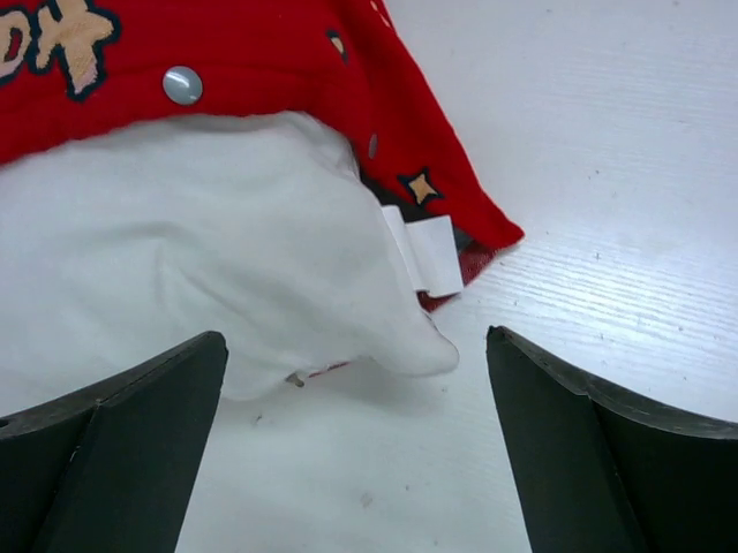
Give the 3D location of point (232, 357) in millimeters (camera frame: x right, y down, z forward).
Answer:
(-62, 35, 202)

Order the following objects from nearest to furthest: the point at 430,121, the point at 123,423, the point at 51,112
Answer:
the point at 123,423 < the point at 51,112 < the point at 430,121

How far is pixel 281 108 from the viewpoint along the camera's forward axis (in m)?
0.198

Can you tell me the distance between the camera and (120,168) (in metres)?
0.181

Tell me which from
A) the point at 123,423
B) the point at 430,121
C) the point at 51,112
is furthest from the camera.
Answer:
the point at 430,121

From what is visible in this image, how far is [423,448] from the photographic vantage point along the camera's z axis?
282 mm

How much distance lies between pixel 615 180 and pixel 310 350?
0.233 metres

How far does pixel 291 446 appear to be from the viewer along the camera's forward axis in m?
0.299

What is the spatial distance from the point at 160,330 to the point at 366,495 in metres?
0.168

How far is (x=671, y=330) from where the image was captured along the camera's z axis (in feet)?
0.890

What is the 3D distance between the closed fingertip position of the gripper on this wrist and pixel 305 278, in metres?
0.060

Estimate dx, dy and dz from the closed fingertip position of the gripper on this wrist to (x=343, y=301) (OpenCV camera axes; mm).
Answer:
(-8, -10, 57)

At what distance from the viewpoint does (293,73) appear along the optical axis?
193mm

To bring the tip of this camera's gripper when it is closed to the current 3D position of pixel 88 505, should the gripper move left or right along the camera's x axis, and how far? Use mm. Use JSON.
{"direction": "left", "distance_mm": 44}

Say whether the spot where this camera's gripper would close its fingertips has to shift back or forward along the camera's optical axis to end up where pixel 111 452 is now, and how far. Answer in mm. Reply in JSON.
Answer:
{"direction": "back", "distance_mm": 65}

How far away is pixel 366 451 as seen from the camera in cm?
28.9

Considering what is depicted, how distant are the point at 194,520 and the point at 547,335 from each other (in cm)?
26.0

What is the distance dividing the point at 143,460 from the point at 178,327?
0.342 ft

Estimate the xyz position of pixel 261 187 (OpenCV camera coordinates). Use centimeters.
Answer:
(-4.7, -4.0, 19.5)

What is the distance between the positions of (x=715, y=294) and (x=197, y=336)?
0.293 m

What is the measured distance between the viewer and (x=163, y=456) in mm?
105

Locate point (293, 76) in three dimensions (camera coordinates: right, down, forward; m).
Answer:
(-0.033, -0.087, 0.194)

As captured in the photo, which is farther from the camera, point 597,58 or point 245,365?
point 597,58

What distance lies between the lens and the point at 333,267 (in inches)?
8.13

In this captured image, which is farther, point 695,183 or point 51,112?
point 695,183

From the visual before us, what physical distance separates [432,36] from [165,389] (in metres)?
0.349
